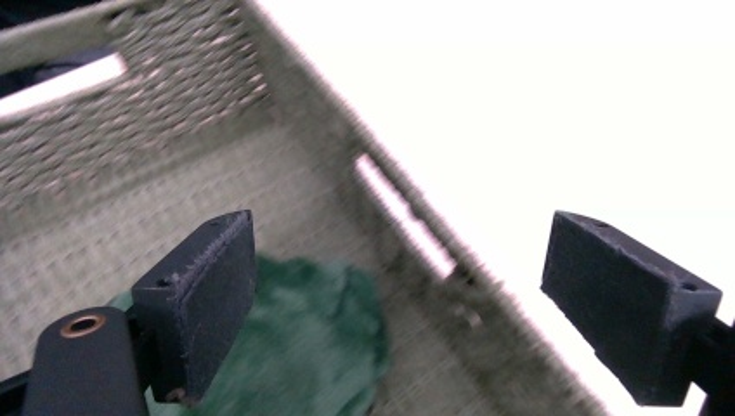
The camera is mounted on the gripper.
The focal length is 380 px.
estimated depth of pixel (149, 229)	27.0 centimetres
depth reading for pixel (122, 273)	25.5 centimetres
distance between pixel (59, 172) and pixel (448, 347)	30.3 centimetres
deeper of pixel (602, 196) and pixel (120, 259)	pixel (602, 196)
